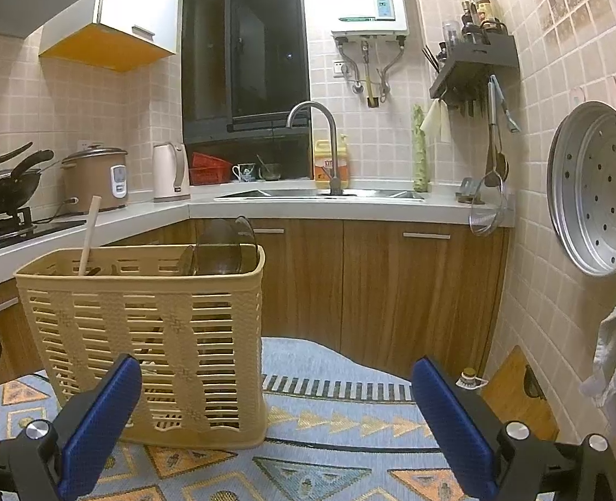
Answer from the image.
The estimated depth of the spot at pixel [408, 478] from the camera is 19.8 cm.
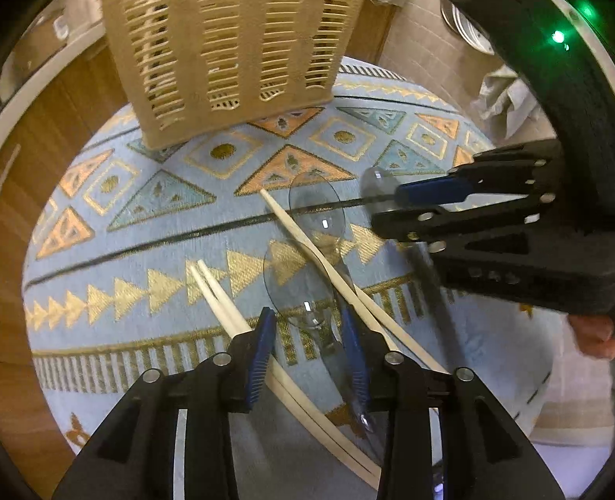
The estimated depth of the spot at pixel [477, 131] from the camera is 25.7 cm.
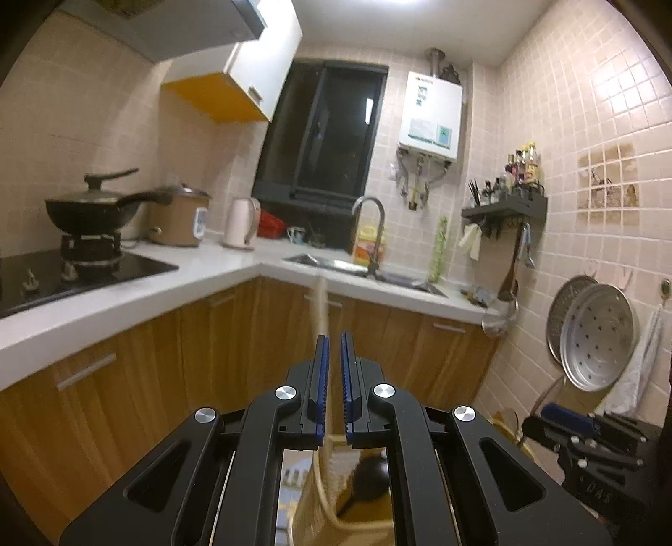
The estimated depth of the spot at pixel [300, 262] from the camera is 115.2 cm.
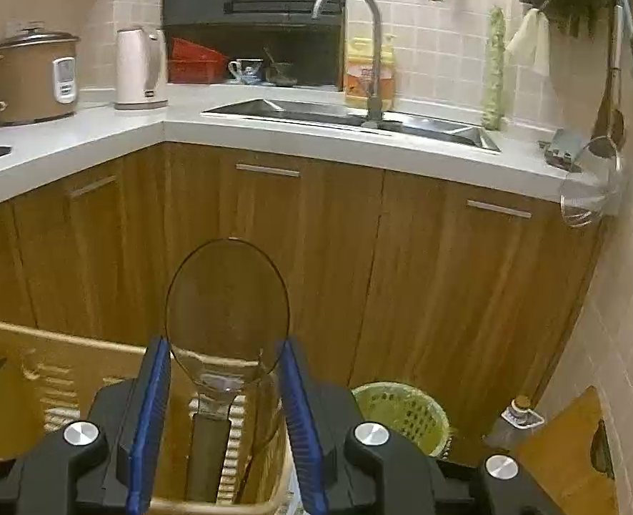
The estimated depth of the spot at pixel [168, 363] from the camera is 11.0 cm.
